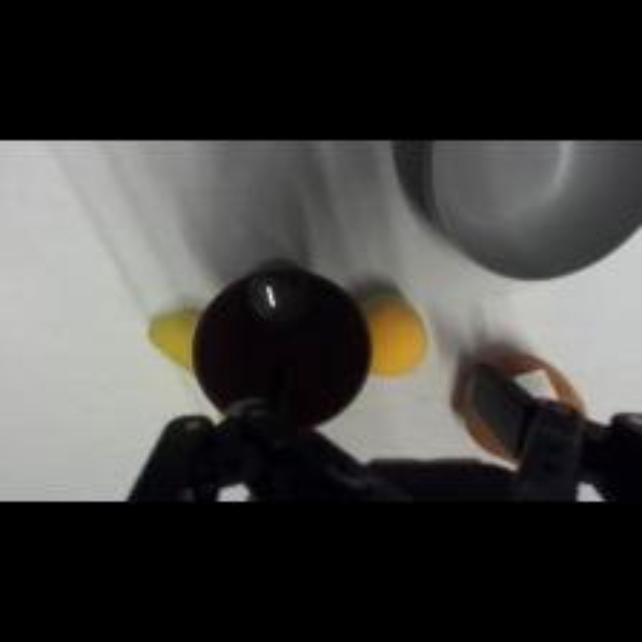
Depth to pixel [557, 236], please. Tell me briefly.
That's 27.4 cm.
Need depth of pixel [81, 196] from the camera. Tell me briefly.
Close to 26.2 cm.
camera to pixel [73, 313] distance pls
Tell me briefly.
Estimated at 28.9 cm.
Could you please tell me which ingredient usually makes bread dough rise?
Yeast
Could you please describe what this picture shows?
A black robotic gripper reaches over a white surface holding a dark round object, yellow and orange items, a grey bowl and an orange-brown ring-shaped object.
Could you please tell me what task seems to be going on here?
Picking up tabletop objects
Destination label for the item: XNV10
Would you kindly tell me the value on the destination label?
XNV10
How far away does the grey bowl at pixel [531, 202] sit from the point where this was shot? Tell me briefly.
Roughly 28.8 cm from the viewpoint.
